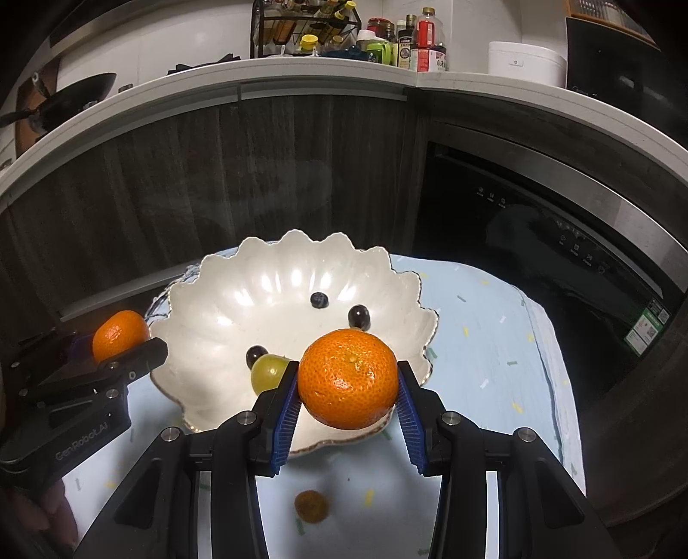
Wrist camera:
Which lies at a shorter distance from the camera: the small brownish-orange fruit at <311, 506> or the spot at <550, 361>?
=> the small brownish-orange fruit at <311, 506>
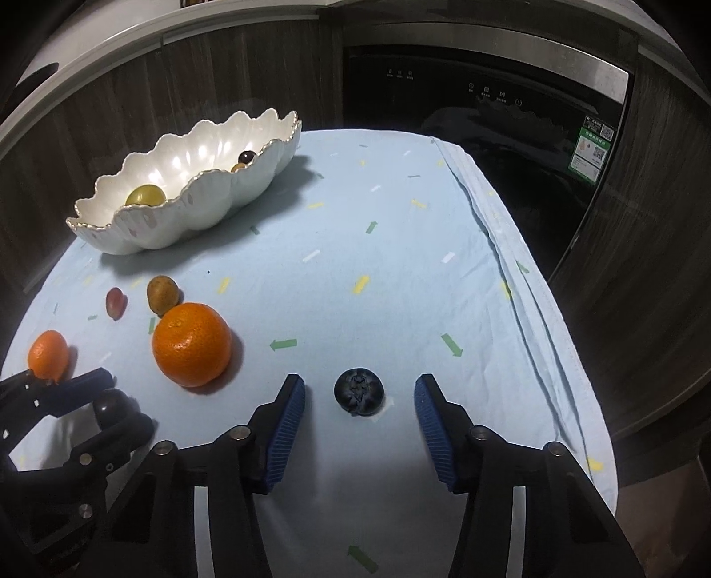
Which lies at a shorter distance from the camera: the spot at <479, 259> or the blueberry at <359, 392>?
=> the blueberry at <359, 392>
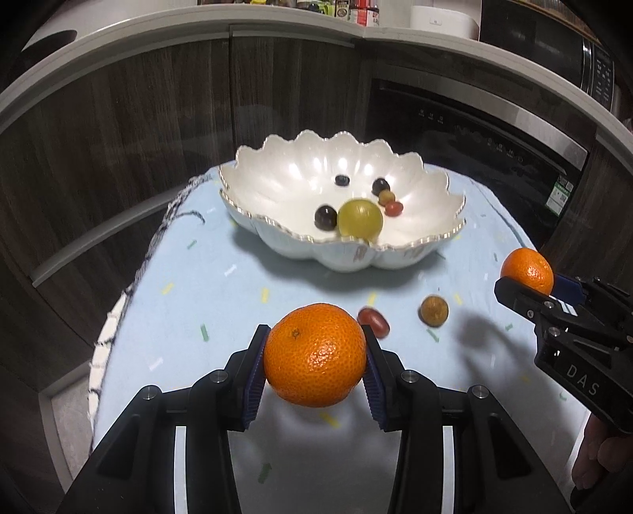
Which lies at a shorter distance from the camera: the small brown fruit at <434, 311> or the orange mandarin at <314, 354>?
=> the orange mandarin
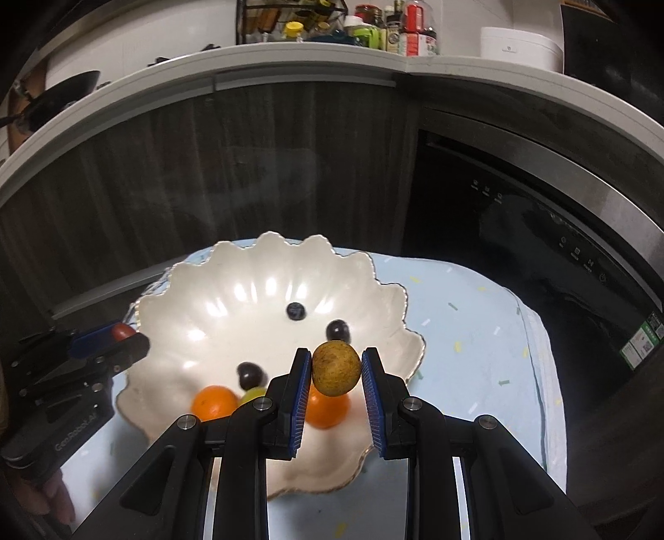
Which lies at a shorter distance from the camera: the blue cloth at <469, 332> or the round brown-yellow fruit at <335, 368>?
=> the round brown-yellow fruit
